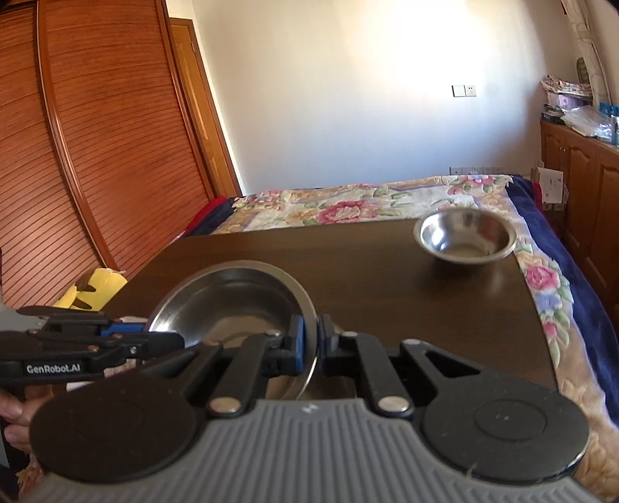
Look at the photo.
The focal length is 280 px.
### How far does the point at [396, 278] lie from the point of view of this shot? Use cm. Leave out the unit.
32.5

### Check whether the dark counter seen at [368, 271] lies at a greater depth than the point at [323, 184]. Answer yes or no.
No

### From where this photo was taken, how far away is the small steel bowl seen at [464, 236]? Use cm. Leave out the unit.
33.4

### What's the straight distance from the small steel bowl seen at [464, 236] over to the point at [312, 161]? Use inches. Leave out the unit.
77.6

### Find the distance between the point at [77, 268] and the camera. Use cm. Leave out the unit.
76.7

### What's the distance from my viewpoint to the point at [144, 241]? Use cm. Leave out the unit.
103.9

